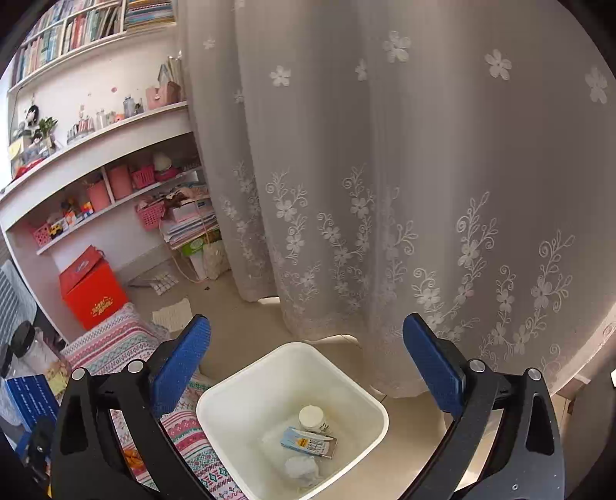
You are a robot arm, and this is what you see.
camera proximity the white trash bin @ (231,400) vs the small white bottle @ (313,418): the white trash bin
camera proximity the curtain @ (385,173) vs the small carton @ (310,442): the curtain
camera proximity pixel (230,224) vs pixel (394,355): pixel (394,355)
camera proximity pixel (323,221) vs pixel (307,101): pixel (307,101)
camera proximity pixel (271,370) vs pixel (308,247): pixel (271,370)
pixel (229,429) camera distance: 33.1cm
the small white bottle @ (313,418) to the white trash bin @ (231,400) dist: 19.3cm
